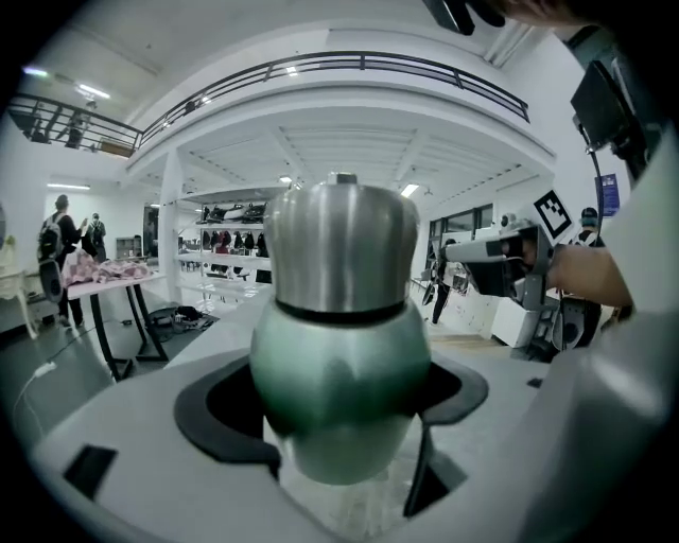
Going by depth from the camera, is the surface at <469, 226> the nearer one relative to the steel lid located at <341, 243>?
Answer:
No
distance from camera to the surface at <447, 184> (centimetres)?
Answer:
303.0
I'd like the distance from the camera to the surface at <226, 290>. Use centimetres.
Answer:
184.5
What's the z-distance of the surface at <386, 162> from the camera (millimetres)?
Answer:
2662
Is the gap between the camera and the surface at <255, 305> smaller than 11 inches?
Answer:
No
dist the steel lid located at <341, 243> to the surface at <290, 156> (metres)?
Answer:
3.081
